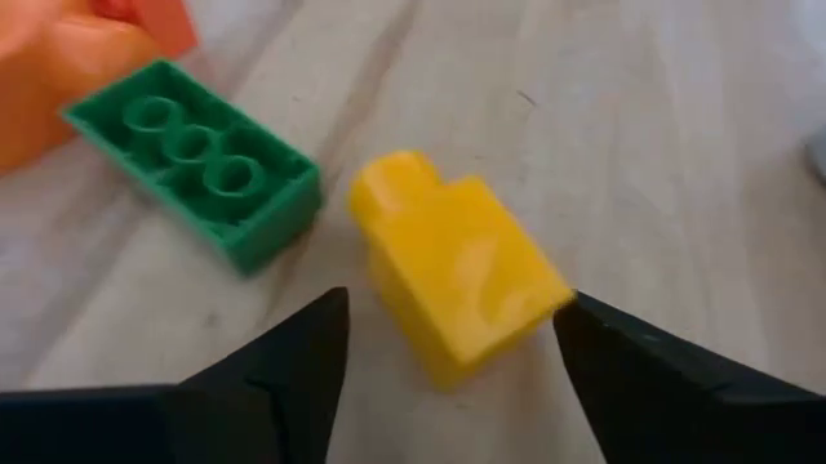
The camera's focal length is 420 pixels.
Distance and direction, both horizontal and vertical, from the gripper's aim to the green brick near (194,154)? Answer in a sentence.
That's 71 millimeters to the left and 37 millimeters up.
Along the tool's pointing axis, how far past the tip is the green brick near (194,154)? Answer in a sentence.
That'd be 18 millimeters.
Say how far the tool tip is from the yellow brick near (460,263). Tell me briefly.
Around 25 millimeters to the yellow brick near (460,263).
